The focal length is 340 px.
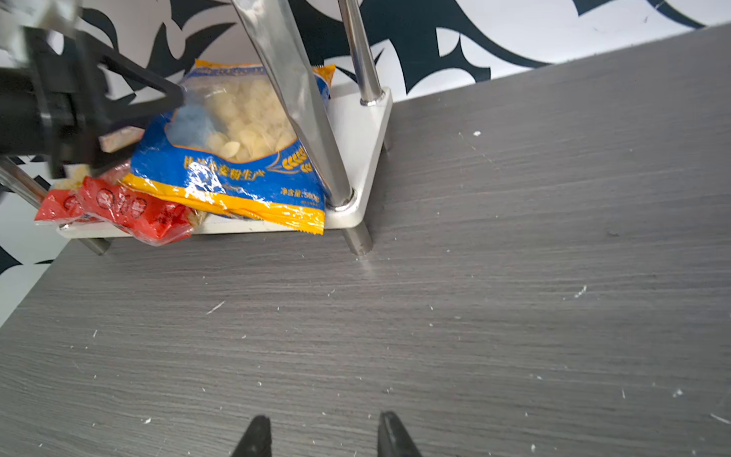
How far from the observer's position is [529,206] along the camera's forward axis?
331mm

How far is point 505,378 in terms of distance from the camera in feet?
0.80

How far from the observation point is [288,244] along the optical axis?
39.4 cm

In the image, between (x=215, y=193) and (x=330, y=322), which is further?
(x=330, y=322)

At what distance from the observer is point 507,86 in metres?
0.46

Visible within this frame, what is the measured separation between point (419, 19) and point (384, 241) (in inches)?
12.28

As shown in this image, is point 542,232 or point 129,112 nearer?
point 129,112

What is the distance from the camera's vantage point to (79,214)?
40.3cm

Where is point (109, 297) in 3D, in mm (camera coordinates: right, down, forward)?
(-360, 90, 432)

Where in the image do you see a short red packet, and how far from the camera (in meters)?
(138, 210), 0.329 meters

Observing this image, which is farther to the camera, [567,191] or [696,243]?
[567,191]

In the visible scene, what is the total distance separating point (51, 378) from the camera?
1.203ft

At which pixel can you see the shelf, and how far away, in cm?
[361,140], 36.2 cm

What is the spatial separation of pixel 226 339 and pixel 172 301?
115mm

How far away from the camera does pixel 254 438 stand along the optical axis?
78 mm

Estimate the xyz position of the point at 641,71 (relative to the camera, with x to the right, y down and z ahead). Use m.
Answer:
(0.294, -0.158, 0.404)

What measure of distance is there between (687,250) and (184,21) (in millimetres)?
662

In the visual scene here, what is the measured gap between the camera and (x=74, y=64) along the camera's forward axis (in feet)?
0.70

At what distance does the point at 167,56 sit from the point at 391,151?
44.1 cm
